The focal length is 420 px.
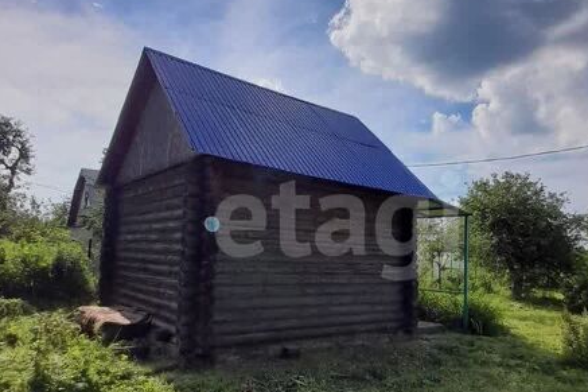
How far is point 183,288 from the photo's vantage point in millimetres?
7192

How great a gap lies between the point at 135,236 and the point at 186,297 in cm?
339

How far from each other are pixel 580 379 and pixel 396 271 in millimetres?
4280

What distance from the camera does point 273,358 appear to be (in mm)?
7720

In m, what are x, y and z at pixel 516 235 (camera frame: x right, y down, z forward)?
(10.28, 1.81, 18.54)

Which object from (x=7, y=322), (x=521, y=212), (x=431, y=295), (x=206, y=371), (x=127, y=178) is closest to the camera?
(x=206, y=371)

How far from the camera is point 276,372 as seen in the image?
686 centimetres

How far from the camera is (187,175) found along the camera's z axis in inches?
302

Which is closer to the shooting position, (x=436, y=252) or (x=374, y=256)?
(x=374, y=256)

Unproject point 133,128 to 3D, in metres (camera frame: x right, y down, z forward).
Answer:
(-3.64, -1.51, 10.37)

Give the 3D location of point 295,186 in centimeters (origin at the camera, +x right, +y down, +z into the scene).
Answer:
(5, -17, 846)

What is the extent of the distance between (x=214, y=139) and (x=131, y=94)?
3.25 m

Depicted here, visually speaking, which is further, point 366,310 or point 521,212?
point 521,212

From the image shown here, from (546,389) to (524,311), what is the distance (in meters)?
9.96

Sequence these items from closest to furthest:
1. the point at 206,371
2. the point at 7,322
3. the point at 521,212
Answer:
the point at 206,371
the point at 7,322
the point at 521,212

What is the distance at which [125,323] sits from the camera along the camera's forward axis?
26.2 feet

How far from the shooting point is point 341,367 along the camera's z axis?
7.53 metres

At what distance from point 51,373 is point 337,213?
5.60 meters

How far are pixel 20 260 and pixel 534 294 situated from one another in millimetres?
20265

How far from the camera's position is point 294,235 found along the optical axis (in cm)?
835

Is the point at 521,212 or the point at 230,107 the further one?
the point at 521,212

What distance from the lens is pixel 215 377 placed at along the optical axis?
6.38m

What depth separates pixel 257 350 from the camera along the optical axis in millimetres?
7601
